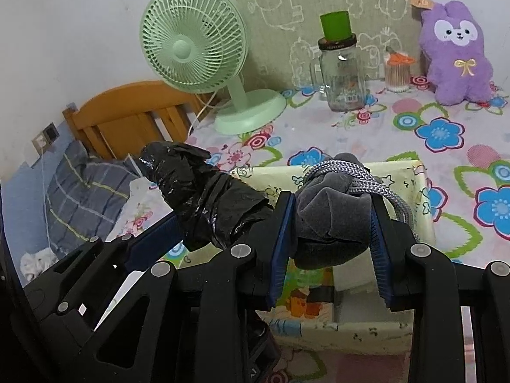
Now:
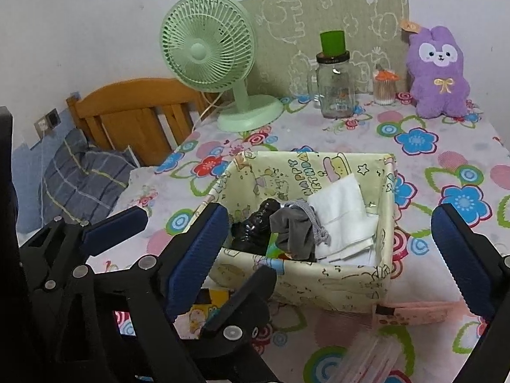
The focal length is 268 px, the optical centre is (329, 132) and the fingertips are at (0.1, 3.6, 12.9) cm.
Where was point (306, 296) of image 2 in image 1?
[331, 348]
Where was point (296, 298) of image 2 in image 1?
[318, 348]
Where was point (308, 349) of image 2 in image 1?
out of view
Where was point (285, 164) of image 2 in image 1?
[288, 181]
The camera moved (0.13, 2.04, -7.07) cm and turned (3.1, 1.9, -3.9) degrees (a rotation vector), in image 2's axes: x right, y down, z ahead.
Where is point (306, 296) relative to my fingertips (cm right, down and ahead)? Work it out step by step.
In image 1: (331, 348)
Lens distortion: too large to triangulate
Estimated depth ≈ 21.8 cm
Right of the camera ≈ -2.1 cm
Down from the camera ≈ 15.4 cm
Offset = (right, down, depth) - fingertips = (-2.1, 15.4, 21.8) - (0.1, 3.6, 12.9) = (-2.2, 11.8, 8.9) cm
Would the fingertips close on that exact spot? no
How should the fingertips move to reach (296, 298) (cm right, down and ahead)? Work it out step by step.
In image 1: (318, 348)
Lens distortion: too large to triangulate
Estimated depth ≈ 22.7 cm
Right of the camera ≈ -3.2 cm
Down from the camera ≈ 16.5 cm
Offset = (right, down, depth) - fingertips = (-3.2, 16.5, 22.7) - (0.1, 3.6, 12.9) = (-3.3, 12.9, 9.8) cm
Would the fingertips close on that exact spot? no
